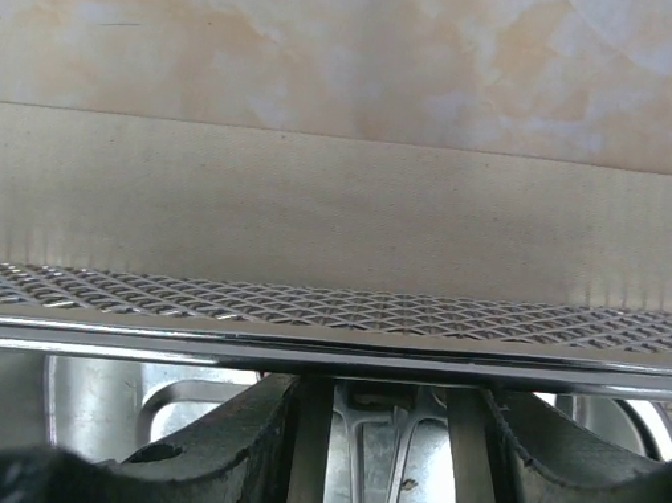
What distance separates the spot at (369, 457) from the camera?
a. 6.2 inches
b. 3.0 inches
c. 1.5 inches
a.
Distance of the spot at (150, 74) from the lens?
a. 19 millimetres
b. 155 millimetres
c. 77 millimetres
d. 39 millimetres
b.
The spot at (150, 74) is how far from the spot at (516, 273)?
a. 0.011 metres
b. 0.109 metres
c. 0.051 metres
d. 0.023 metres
b.
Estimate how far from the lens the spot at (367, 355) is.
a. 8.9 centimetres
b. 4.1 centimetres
a.
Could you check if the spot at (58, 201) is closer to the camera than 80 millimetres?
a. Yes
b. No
b.
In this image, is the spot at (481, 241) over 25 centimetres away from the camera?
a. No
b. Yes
a.
